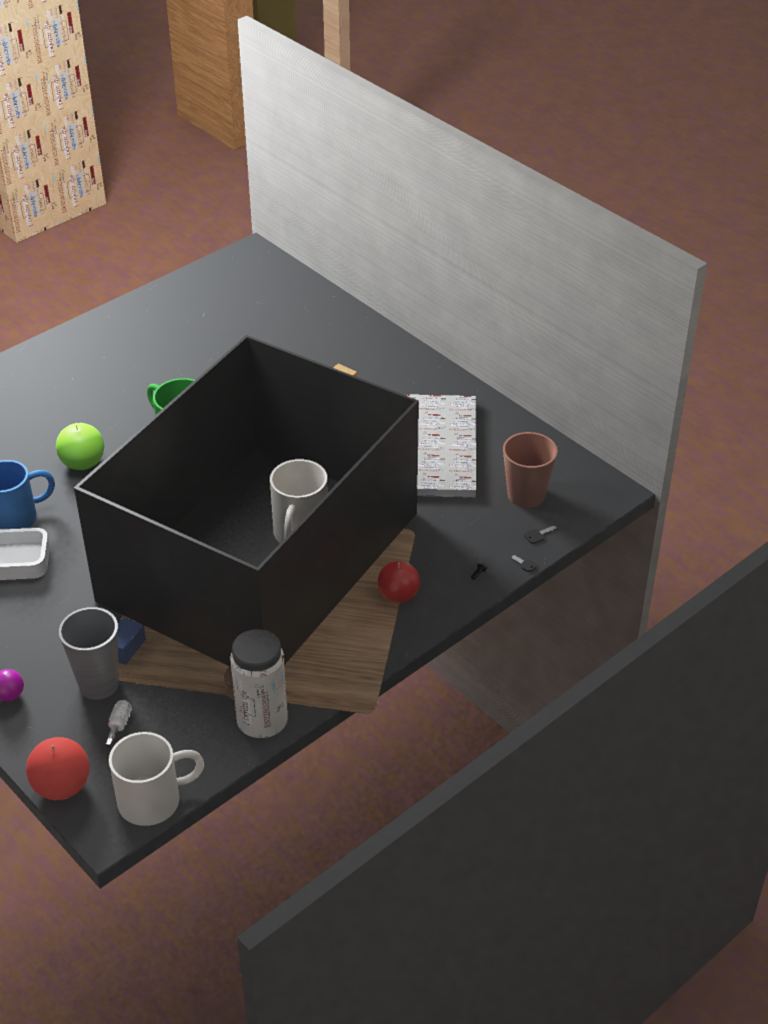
Of the point at (x=17, y=21) and the block seen at (x=129, y=639), the one nearer the lens is the block seen at (x=129, y=639).
The picture puts the point at (x=205, y=497) at a depth of 239 cm.
The distance separating the ball seen at (x=10, y=685) and the mug seen at (x=145, y=764) is roughly 23 cm.
A string stretched from the point at (x=312, y=1011) to the block seen at (x=129, y=639) would measure 63 cm.
The range from the camera to the mug seen at (x=145, y=764) is 199 cm.
Along the camera's viewing axis, the point at (x=281, y=427) is 242 cm out.
